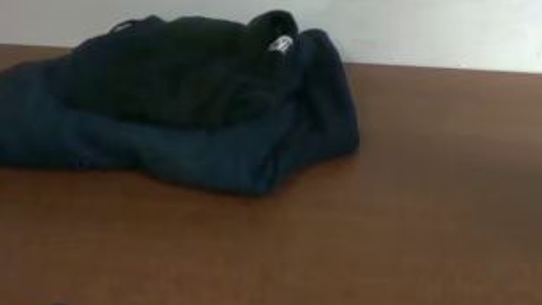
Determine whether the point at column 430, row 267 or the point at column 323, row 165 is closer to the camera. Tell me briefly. The point at column 430, row 267 is in front.
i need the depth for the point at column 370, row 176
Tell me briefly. About 0.429 m.
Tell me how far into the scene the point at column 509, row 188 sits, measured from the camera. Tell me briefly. The point at column 509, row 188 sits about 0.404 m away.
